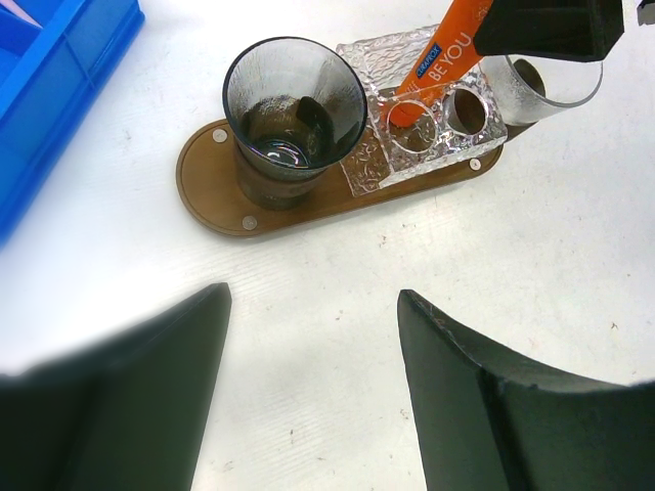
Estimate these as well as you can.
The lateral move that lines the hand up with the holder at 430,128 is 7.6 cm right.
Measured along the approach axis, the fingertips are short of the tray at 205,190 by 15.2 cm.
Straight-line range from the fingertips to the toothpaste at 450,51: 21.1 cm.
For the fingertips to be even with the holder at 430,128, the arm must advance 16.3 cm.
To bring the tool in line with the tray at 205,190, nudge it left.
